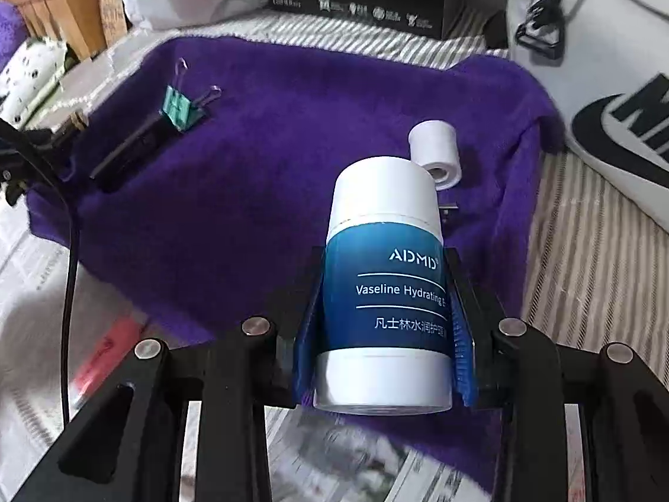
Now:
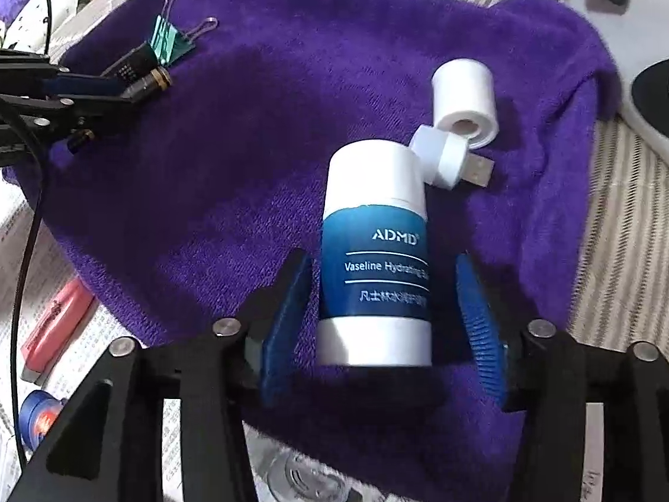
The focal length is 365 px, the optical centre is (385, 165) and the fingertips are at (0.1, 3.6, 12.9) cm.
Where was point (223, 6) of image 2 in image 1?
[227, 77]
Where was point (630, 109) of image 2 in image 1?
[572, 142]
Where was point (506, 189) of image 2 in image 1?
[471, 217]
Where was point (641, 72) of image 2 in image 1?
[578, 112]
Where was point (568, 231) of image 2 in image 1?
[516, 243]
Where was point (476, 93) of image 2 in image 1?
[443, 146]
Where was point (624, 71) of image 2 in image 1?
[564, 112]
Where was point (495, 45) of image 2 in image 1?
[458, 100]
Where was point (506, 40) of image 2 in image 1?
[467, 96]
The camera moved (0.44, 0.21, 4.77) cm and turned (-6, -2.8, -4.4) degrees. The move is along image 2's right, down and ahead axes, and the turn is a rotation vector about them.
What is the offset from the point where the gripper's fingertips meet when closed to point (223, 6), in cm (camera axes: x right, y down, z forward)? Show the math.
In image 1: (227, 77)
Lens distortion: too large to triangulate
Estimated depth ≈ 23.7 cm
Right of the camera ≈ -12.2 cm
Down from the camera ≈ -12.0 cm
Offset = (right, down, depth) - fingertips = (-12.2, -12.0, 23.7) - (0.1, 3.6, 12.9) = (-12.3, -15.6, 10.8) cm
Would the fingertips close on that exact spot? no
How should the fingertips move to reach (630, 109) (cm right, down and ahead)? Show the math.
In image 1: (572, 142)
Lens distortion: too large to triangulate
Estimated depth ≈ 16.5 cm
Right of the camera ≈ 13.3 cm
Down from the camera ≈ -3.0 cm
Offset = (right, down, depth) - fingertips = (13.3, -3.0, 16.5) - (0.1, 3.6, 12.9) = (13.2, -6.6, 3.6) cm
Would the fingertips close on that exact spot? no
